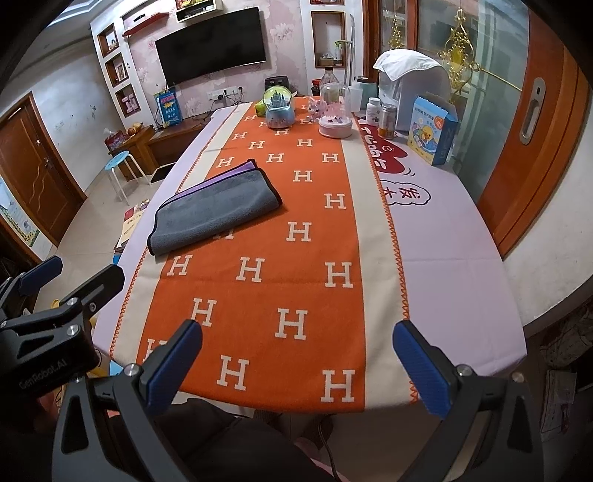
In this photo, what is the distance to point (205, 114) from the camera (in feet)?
6.489

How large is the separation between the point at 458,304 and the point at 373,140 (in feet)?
1.756

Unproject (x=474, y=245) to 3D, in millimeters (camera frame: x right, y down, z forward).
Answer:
(374, -19, 372)

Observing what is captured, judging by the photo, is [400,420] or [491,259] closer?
[491,259]

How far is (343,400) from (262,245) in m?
0.292

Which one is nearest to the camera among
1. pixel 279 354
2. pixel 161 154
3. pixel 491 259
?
pixel 279 354

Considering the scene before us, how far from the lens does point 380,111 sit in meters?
0.568

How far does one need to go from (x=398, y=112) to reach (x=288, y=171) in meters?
0.434

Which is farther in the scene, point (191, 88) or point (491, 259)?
point (191, 88)

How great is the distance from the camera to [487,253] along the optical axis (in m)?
0.358

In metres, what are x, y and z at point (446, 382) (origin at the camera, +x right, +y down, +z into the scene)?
(0.055, 0.047, 0.060)

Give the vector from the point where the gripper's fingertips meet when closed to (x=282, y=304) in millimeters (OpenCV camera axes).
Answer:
(-24, 40, 213)

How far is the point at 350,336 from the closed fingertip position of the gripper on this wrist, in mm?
206

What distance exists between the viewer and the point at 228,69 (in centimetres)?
163.2

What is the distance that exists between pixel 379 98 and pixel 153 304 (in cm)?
97.2

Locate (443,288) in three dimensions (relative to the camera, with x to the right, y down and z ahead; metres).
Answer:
(0.250, 0.058, 0.330)

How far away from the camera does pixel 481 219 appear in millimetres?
410

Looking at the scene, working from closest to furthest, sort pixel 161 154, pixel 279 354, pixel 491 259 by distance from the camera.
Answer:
pixel 279 354, pixel 491 259, pixel 161 154

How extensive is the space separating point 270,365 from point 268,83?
2.192 m

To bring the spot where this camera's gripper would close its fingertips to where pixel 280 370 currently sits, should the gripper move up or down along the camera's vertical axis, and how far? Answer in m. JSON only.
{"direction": "down", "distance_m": 0.123}

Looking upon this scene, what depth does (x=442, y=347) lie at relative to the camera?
0.898ft

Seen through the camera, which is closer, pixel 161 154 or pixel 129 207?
pixel 129 207

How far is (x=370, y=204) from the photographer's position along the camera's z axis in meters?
0.449

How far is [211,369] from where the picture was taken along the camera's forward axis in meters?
0.289

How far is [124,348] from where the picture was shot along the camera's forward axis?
0.304 metres

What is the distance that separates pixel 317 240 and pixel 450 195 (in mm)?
373

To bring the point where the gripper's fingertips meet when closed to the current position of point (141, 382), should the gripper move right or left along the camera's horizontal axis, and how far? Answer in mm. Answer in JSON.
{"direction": "left", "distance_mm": 59}
